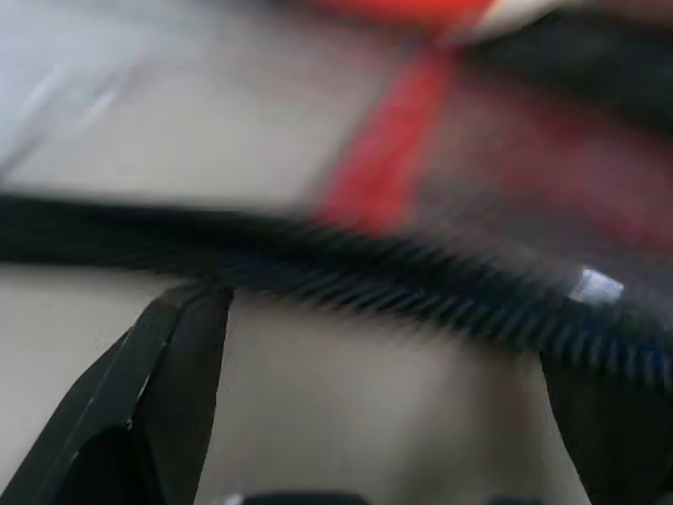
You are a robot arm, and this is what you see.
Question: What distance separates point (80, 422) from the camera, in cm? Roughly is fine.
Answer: 6 cm from the camera.

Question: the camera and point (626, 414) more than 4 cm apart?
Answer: Yep

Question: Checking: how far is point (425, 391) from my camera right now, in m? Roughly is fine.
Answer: About 0.10 m.

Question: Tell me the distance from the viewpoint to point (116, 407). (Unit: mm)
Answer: The camera is 62 mm from point (116, 407).

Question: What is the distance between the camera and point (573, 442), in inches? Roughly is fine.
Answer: It's about 3 in away.

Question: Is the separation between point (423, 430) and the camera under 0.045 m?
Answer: Nope

